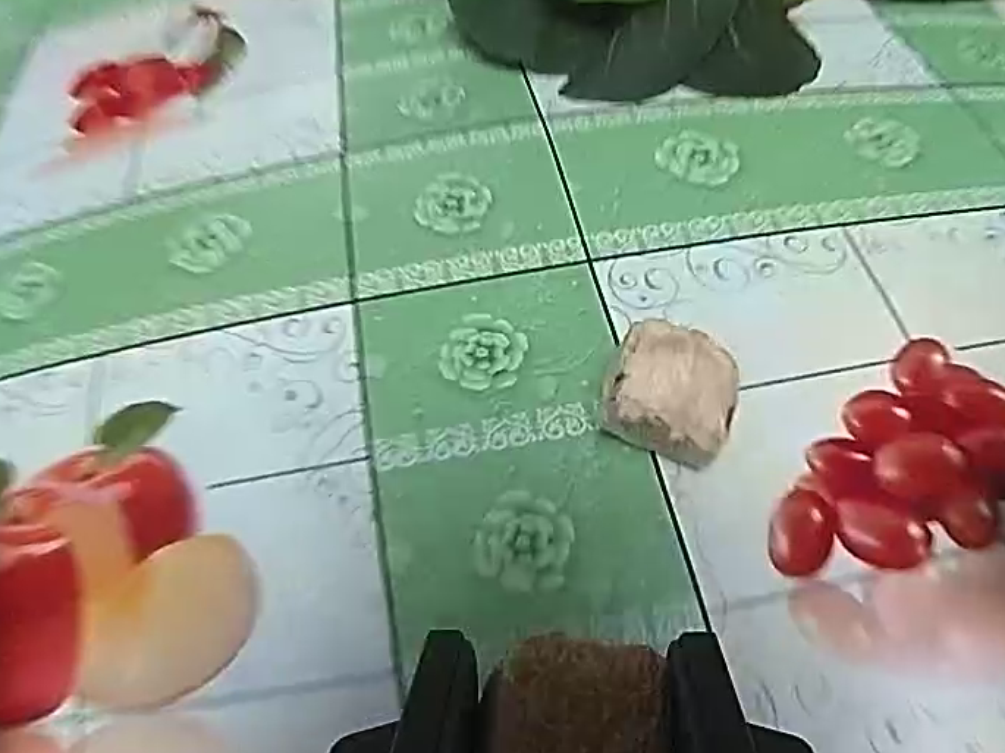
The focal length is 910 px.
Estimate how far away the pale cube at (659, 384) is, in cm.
18.1
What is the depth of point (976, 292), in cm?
21.4
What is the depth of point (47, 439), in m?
0.196
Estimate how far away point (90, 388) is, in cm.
20.4
